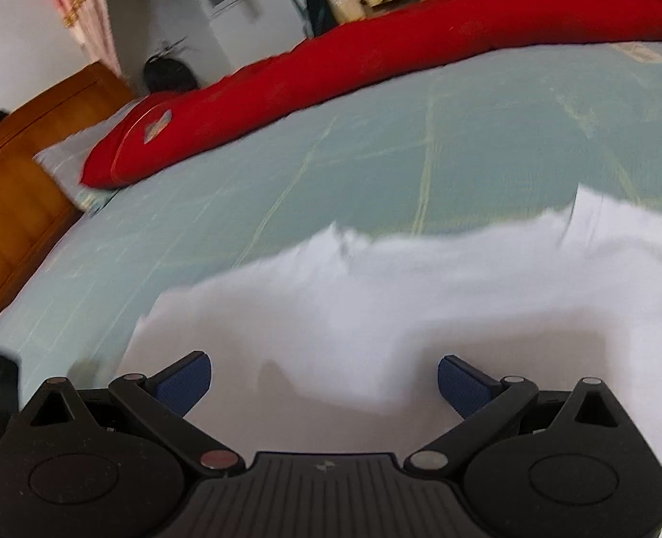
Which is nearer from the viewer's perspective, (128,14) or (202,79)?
(128,14)

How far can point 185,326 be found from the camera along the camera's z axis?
0.25 m

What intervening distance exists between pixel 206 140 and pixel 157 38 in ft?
5.37

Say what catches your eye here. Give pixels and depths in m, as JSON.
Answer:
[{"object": "white garment", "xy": [433, 308], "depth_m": 0.171}, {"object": "bed sheet", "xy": [289, 175], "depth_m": 0.406}]

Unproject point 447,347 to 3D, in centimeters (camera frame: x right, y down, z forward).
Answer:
(5.2, 3.5, 15.2)

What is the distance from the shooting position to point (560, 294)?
0.462 ft

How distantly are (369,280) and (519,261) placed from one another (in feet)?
0.28

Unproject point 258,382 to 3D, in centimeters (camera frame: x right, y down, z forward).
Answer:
(-4.0, 6.2, 18.7)

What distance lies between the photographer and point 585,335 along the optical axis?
0.397 feet

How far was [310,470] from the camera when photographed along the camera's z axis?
5.3 centimetres

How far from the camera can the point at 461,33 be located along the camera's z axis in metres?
0.47

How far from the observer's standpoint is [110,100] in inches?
49.08

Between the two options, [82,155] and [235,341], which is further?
[82,155]

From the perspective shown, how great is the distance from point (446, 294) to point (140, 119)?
3.625 ft

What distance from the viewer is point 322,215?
302 millimetres

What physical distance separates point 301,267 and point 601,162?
24.4 centimetres

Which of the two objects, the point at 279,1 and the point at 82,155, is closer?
the point at 82,155

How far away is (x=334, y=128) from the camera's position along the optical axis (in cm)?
47.0
